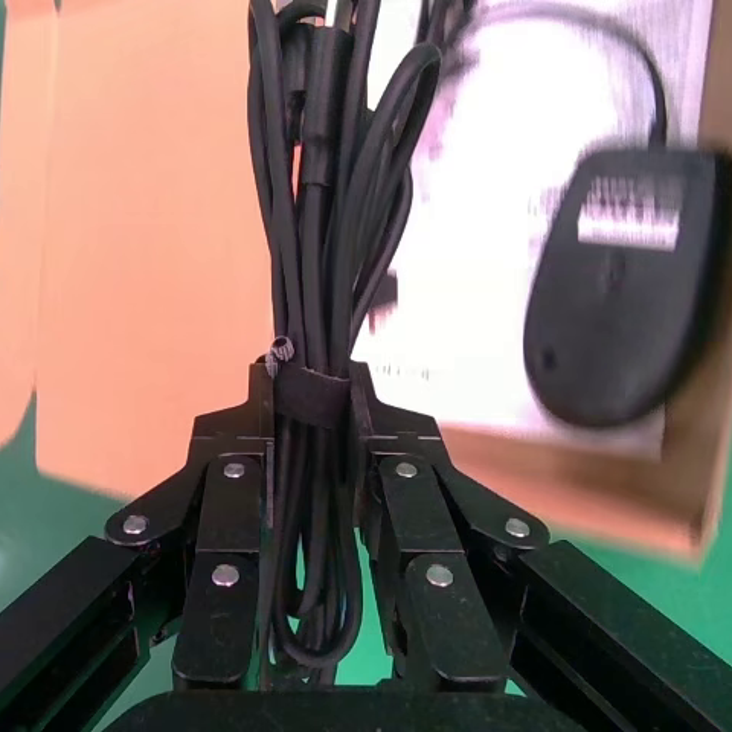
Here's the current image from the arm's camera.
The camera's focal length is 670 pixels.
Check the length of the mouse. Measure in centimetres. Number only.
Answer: 10.3
